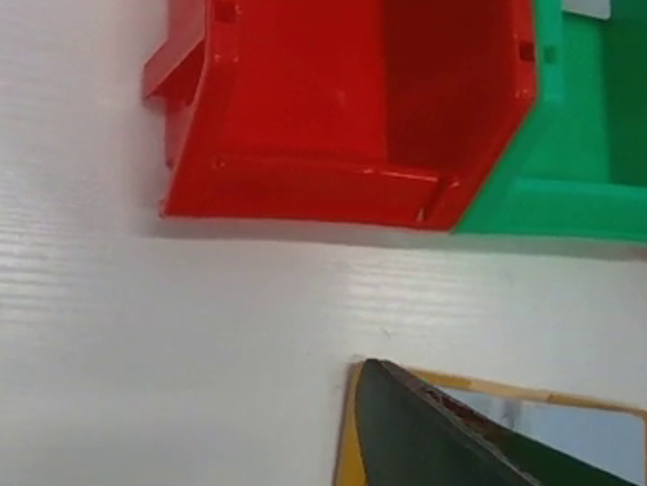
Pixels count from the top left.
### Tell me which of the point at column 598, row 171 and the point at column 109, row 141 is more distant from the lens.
the point at column 598, row 171

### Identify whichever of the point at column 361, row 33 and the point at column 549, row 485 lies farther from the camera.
the point at column 361, row 33

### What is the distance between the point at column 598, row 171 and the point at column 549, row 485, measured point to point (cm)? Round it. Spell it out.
thirty-six centimetres

